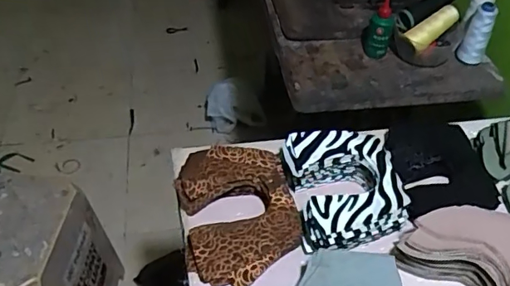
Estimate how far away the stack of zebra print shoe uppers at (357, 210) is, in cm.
65.0
